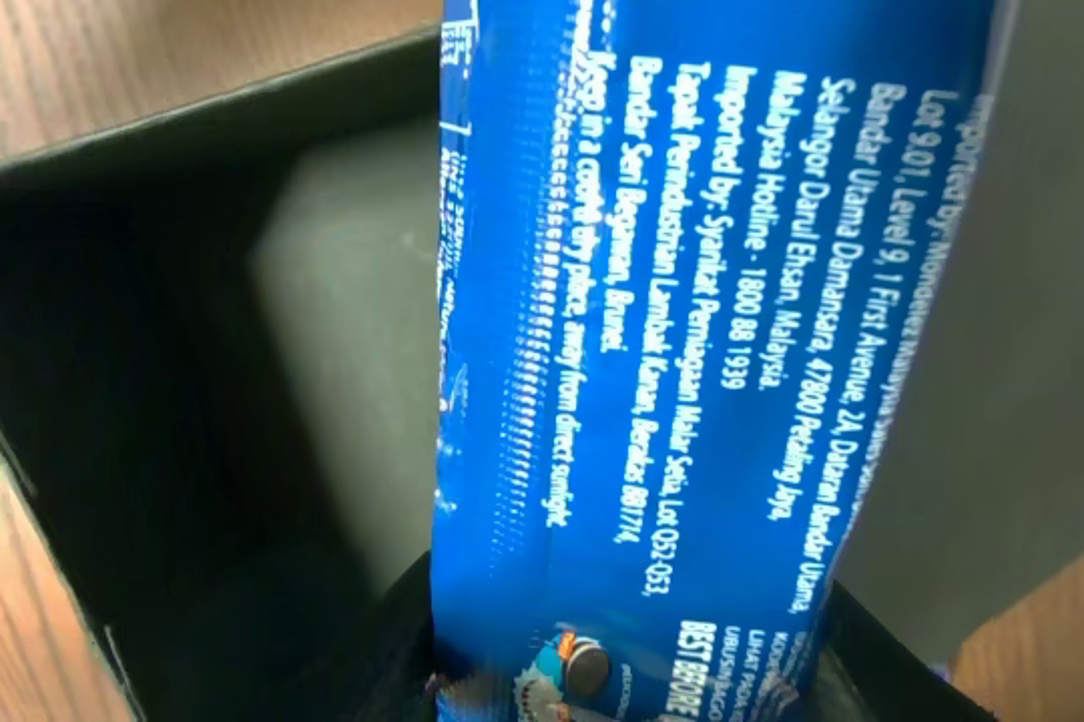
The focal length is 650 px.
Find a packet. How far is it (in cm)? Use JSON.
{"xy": [709, 161], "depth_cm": 5.1}
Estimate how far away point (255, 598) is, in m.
0.24
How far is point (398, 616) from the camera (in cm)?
7.1
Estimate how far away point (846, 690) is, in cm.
6.2
